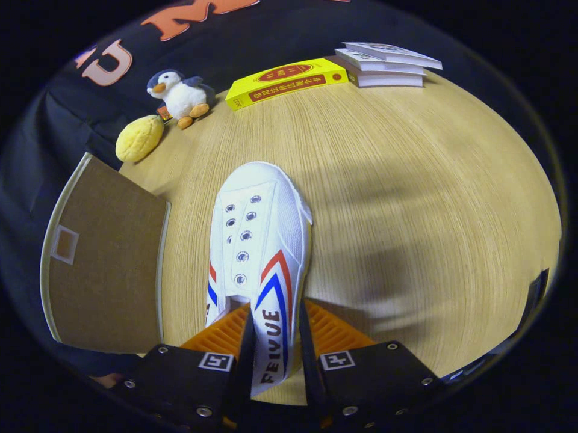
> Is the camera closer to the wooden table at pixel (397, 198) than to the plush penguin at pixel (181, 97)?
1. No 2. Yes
2. Yes
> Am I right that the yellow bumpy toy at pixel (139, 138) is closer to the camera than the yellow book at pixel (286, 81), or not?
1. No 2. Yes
1. No
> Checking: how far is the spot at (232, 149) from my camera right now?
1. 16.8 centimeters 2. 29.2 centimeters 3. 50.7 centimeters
2. 29.2 centimeters
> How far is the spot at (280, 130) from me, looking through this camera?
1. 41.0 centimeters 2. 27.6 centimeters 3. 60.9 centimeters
2. 27.6 centimeters
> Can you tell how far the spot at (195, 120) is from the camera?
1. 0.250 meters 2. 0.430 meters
2. 0.430 meters
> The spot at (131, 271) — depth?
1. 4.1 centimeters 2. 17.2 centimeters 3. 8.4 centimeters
2. 17.2 centimeters
